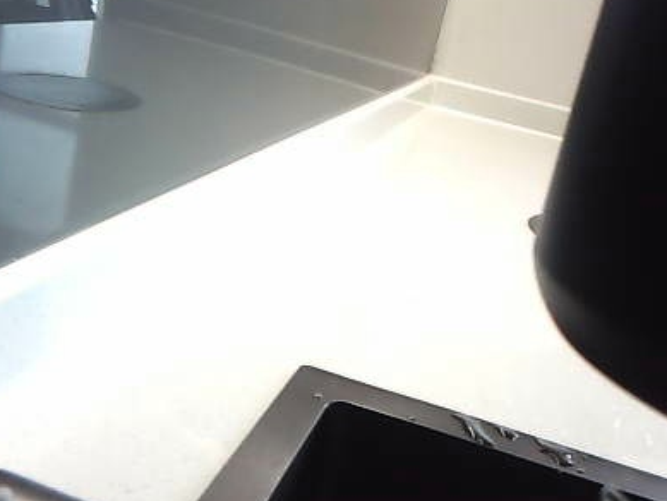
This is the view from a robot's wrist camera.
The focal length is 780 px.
The image puts the spot at (518, 90) at a depth of 132 cm.
In camera coordinates, the spot at (501, 479) has a depth of 38 cm.
The camera is separated from the spot at (366, 392) by 41 cm.
The range from the camera to the spot at (583, 182) is 11 cm.
The spot at (611, 95) appears at a camera distance of 11 cm.
The range from the camera to the spot at (84, 115) is 41 cm.
